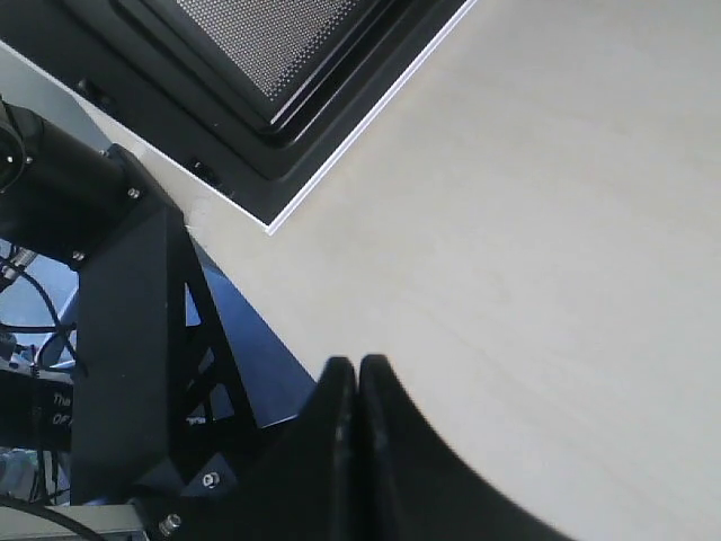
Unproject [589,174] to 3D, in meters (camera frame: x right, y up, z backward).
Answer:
(0.145, 0.046, -0.351)

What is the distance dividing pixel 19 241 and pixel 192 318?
0.15 meters

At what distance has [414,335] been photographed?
35.9 centimetres

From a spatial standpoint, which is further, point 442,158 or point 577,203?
point 442,158

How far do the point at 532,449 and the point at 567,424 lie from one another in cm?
2.3

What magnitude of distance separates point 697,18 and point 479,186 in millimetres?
172

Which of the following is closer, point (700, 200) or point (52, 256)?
point (700, 200)

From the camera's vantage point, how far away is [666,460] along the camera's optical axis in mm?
275

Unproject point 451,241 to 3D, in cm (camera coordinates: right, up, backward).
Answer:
(6.2, 0.4, -37.4)

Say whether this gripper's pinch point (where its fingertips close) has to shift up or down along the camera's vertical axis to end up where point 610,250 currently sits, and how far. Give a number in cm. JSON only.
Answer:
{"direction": "up", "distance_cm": 3.0}

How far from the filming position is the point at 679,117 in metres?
0.34

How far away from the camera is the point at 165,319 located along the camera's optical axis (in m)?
0.45

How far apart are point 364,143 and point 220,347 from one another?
24.1cm

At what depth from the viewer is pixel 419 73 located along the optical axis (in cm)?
44.3

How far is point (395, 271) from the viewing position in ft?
1.26

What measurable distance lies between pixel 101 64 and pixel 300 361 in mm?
220

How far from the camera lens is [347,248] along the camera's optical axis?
0.41 meters

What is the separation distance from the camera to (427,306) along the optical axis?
1.189ft

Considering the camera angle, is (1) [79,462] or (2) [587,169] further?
(1) [79,462]

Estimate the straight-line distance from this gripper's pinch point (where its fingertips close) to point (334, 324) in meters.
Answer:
0.27

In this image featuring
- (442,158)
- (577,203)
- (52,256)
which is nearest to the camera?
(577,203)

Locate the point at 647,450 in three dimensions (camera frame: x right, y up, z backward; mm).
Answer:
(144, -101, -280)

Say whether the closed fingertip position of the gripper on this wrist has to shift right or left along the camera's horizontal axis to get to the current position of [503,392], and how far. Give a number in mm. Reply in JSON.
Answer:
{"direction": "right", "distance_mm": 84}

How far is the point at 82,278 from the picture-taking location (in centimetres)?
49.7

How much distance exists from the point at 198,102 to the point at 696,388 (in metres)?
0.31

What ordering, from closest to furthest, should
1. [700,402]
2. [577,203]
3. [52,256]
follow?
[700,402] → [577,203] → [52,256]

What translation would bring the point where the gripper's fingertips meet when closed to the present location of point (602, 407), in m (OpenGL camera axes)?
(0.129, -0.053, -0.176)
